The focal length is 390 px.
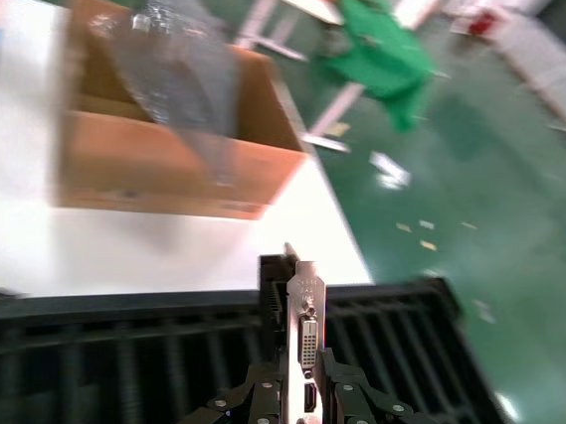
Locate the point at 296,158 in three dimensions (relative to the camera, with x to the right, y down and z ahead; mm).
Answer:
(20, -76, 554)

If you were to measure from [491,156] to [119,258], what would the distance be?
4.13m

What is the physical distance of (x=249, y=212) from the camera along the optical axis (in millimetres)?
637

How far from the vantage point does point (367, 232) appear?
6.805 feet

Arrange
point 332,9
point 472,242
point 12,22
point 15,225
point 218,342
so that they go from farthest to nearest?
1. point 472,242
2. point 332,9
3. point 12,22
4. point 15,225
5. point 218,342

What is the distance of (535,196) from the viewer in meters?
3.84

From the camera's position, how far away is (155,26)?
300mm

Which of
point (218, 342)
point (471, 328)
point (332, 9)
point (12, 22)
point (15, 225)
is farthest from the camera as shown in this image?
point (471, 328)

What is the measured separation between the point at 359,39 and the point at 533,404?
1972mm

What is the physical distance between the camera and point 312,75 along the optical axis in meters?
2.91

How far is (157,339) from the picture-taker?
0.34 m

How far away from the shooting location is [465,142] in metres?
3.72

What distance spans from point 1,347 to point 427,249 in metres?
2.26

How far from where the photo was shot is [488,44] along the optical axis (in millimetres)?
6252

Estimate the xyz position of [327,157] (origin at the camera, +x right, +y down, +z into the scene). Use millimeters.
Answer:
(264, -322, 2306)

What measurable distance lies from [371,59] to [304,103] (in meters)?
0.87

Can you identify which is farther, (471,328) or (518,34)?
(518,34)

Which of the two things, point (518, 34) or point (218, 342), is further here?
point (518, 34)

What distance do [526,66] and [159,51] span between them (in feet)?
23.18

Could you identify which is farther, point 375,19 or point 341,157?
point 341,157

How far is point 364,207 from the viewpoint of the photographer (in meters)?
2.20

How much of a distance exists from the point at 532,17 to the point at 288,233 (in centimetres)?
713.9

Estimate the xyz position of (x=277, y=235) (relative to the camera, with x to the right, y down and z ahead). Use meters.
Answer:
(-0.010, 0.041, 0.665)
